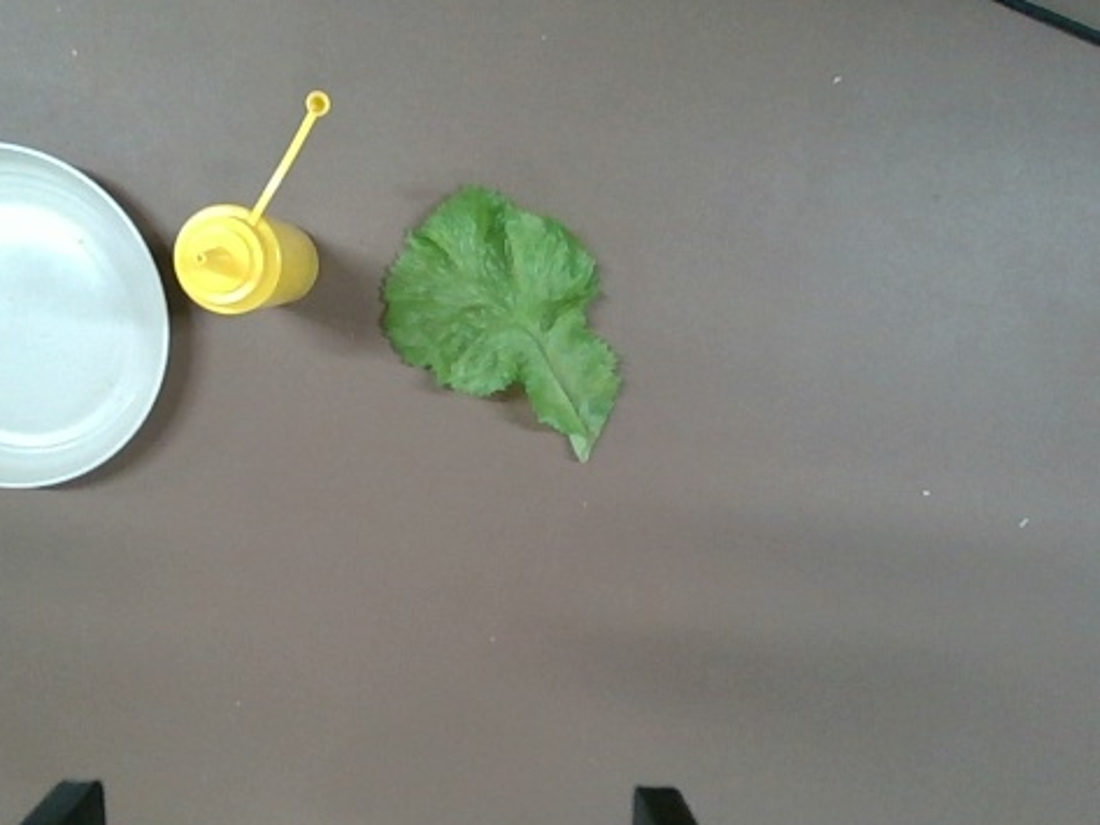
Question: If the photo is rotated 180 degrees, on which side of the green lettuce leaf does the yellow squeeze bottle seen at <240, 261> appear, left or right? Return JSON.
Answer: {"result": "right"}

Question: If this image were projected onto a thin screen and watched from in front of the screen, would the green lettuce leaf appear to the right or left of the yellow squeeze bottle seen at <240, 261>? Return JSON.
Answer: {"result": "right"}

